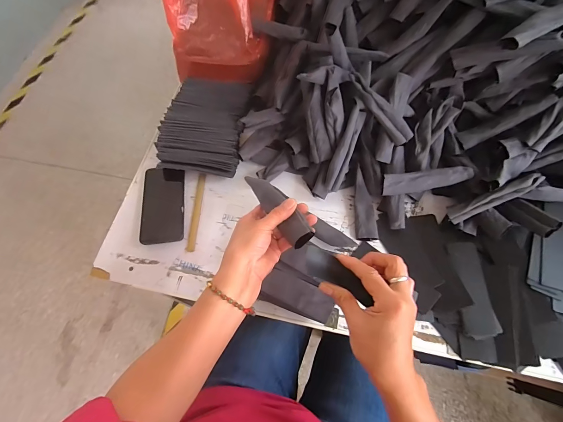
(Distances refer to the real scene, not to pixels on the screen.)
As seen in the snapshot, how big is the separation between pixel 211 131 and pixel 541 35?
547 millimetres

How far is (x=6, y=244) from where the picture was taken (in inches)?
56.74

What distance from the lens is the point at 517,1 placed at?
0.455 m

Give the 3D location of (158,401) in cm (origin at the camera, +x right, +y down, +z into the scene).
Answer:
(-13.2, 20.5, 32.1)

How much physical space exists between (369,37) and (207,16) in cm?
31.9

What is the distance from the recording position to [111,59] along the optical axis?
6.842 feet

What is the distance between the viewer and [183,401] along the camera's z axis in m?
0.333

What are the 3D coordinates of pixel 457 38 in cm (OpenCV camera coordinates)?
(29.2, -28.7, 49.7)

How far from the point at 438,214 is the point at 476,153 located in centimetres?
14.4

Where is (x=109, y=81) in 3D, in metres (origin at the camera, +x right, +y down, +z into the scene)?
(-1.187, -0.896, 2.071)

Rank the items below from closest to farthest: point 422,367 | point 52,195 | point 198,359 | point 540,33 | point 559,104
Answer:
point 198,359
point 540,33
point 559,104
point 422,367
point 52,195

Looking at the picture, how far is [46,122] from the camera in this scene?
1.887m

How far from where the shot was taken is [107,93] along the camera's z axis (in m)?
2.061

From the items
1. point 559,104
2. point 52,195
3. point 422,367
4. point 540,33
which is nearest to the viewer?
point 540,33

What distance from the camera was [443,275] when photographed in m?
0.512

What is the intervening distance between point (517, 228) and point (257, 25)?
0.646 metres

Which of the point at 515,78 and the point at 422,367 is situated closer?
the point at 515,78

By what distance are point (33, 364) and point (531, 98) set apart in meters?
1.765

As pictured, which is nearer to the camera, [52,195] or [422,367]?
[422,367]

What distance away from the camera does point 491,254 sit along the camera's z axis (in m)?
0.512

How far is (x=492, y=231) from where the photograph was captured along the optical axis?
491 millimetres

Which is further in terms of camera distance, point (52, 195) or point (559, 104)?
point (52, 195)

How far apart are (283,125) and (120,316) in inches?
43.86
